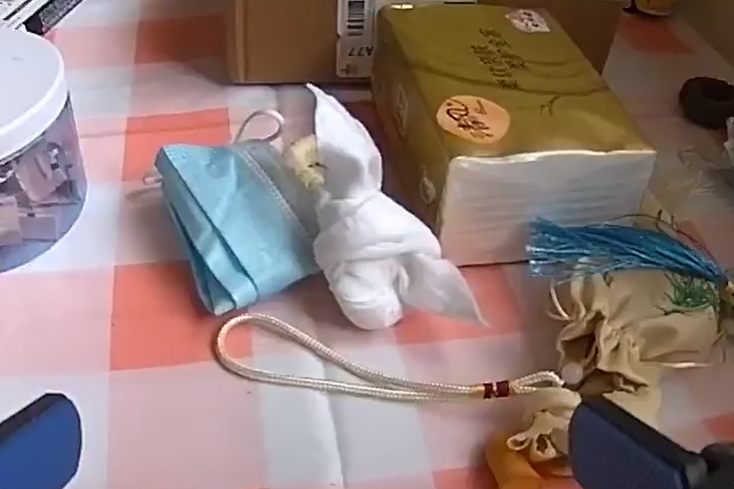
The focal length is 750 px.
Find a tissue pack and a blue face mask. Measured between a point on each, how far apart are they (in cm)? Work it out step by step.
Tissue pack: at (504, 128), depth ≈ 29.2 cm
Blue face mask: at (242, 214), depth ≈ 29.6 cm
Gap across the image ≈ 11.0 cm
Depth gap = 29.6 − 29.2 = 0.4 cm
Total distance = √(gap across the image² + depth gap²) = √(11.0² + 0.4²) = 11.0 cm
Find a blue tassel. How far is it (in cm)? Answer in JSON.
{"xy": [560, 250], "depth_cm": 29.0}
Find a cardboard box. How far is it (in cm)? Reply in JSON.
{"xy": [281, 10], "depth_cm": 37.8}
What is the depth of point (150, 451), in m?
0.245
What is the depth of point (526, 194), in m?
0.294
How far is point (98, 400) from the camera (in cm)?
26.0
